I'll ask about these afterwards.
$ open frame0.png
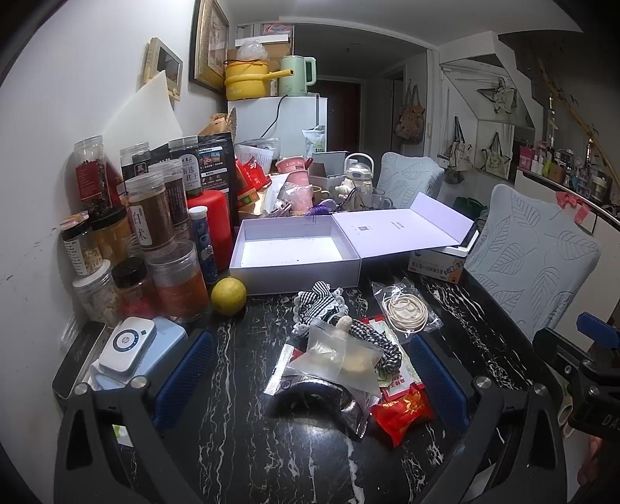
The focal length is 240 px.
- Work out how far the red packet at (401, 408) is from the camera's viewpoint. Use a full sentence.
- The distance between the lens and the red packet at (401, 408) is 19.5 cm.
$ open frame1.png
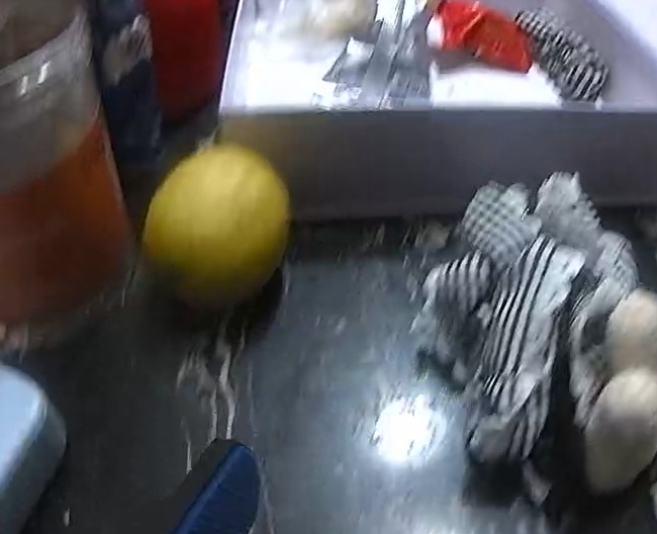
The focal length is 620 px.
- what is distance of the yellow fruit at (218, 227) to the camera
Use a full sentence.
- Looking through the camera, the yellow fruit at (218, 227) is about 21.2 cm away.
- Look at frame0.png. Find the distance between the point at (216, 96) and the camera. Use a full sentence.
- Measured from the camera, the point at (216, 96) is 98.1 cm away.
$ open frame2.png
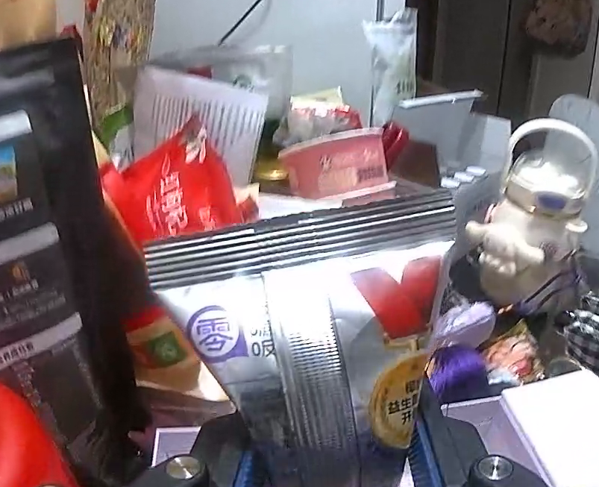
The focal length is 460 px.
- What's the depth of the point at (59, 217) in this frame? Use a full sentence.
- The range from the camera to the point at (59, 217) is 19.9 cm.
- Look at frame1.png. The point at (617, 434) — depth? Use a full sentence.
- The range from the camera to the point at (617, 434) is 15.6 cm.
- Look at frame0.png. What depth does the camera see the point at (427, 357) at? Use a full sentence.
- As far as I can tell, the point at (427, 357) is 8.8 cm from the camera.
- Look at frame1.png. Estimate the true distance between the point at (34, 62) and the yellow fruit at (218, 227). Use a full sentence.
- The direct distance between the point at (34, 62) and the yellow fruit at (218, 227) works out to 8.5 cm.
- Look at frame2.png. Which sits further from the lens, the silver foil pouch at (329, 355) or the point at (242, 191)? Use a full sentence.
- Looking at the point at (242, 191) and the silver foil pouch at (329, 355), the one further back is the point at (242, 191).
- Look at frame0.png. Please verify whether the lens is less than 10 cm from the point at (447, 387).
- Yes
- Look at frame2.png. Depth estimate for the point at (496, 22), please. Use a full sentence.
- From where the picture was taken, the point at (496, 22) is about 271.9 cm away.
